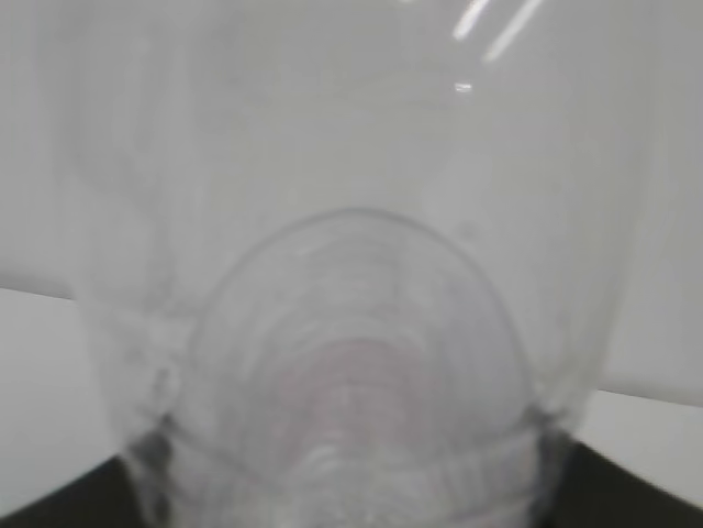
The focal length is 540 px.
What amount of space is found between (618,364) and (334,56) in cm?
29.1

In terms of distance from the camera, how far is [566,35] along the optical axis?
0.910 feet

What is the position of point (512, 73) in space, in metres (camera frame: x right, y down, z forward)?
(0.086, -0.093, 0.296)

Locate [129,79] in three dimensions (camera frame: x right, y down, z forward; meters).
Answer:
(-0.138, -0.101, 0.334)

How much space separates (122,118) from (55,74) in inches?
1.82

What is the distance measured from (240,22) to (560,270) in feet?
0.820

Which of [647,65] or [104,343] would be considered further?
[104,343]

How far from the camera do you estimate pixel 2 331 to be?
0.406m

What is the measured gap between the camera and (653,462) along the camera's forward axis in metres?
0.343

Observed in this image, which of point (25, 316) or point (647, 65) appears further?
point (25, 316)

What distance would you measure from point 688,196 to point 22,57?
407mm

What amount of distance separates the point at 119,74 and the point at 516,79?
0.236 meters

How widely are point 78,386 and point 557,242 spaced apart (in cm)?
33.2

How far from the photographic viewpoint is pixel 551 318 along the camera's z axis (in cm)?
36.4

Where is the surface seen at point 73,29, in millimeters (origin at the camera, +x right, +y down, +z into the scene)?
(-166, -127, 322)

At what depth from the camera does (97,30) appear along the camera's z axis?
1.048 feet

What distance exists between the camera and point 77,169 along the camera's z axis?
37.8 centimetres

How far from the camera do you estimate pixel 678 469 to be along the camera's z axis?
34.0cm

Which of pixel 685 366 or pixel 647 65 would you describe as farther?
pixel 685 366

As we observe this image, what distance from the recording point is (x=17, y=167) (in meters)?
0.387

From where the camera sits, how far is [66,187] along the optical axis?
388 mm
